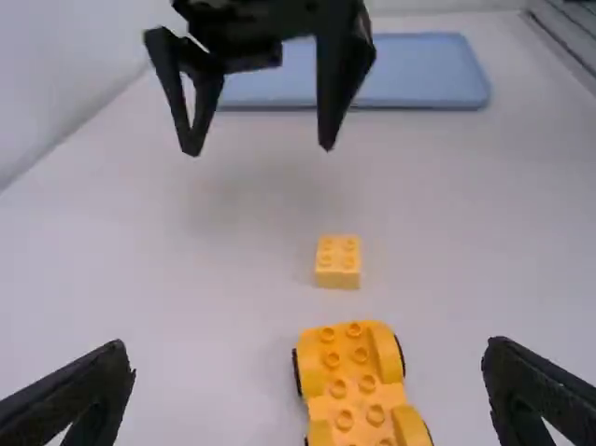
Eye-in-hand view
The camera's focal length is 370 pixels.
Input: What is the depth value of the brick @ (337, 262)? Use cm. Leave out the unit.
Output: 25.9
Input: Could you estimate how far the point at (464, 398) is from the camera? Use cm. Leave out the unit.
Output: 20.2
Input: Which one's further back, the point at (311, 275) or the point at (547, 377)?
Output: point at (311, 275)
